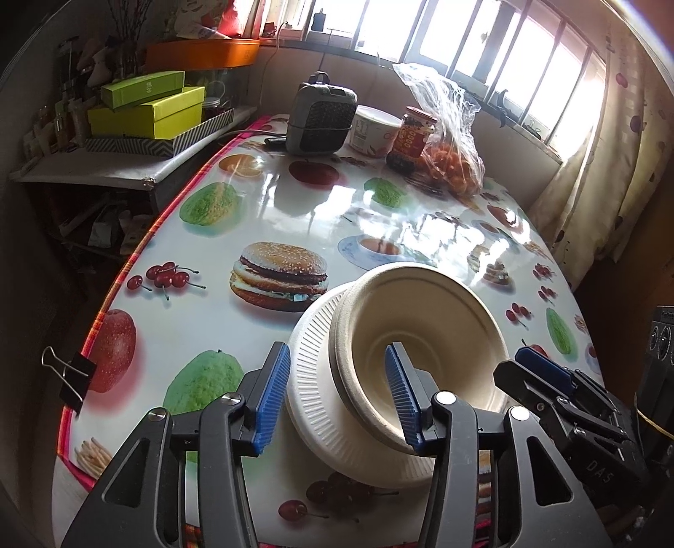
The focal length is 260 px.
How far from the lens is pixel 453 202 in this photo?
45.9 centimetres

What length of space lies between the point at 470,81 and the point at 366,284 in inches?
32.33

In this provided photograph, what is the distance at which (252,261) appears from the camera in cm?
24.8

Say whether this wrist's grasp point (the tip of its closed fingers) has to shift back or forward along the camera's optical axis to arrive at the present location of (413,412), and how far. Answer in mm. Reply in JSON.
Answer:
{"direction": "back", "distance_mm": 59}

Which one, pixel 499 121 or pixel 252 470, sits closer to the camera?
pixel 252 470

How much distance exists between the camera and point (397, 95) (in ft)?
1.875

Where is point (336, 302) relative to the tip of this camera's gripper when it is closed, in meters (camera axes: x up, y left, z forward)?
(0.019, -0.001, 0.078)

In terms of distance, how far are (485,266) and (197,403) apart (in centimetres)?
39.9

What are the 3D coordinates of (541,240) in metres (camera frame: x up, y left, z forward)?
(0.105, -0.505, 0.480)

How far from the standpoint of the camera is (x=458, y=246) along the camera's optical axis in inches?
14.13

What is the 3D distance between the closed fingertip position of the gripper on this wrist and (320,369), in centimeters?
5.3

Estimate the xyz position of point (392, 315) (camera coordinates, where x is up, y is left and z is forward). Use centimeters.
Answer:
(-2.4, -4.2, 18.7)

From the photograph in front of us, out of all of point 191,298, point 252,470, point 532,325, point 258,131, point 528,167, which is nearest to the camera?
point 252,470

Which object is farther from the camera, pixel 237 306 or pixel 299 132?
pixel 299 132

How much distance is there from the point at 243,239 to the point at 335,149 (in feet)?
0.912

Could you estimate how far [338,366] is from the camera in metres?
0.124

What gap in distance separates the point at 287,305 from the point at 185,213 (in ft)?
0.581

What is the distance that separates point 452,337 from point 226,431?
176mm

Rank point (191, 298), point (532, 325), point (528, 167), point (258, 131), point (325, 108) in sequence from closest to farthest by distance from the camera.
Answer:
1. point (191, 298)
2. point (532, 325)
3. point (325, 108)
4. point (258, 131)
5. point (528, 167)

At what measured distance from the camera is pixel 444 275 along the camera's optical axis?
18.3cm

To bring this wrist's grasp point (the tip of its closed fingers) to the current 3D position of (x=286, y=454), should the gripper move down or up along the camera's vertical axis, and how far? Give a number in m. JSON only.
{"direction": "down", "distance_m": 0.085}

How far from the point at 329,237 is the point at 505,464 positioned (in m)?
0.277

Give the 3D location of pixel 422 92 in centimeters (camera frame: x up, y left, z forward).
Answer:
(40.3, -18.5, 41.6)

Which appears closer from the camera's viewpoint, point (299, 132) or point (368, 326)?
point (368, 326)

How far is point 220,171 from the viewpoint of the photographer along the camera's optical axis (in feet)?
1.090

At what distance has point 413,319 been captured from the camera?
7.63 inches

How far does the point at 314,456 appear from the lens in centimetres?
15.3
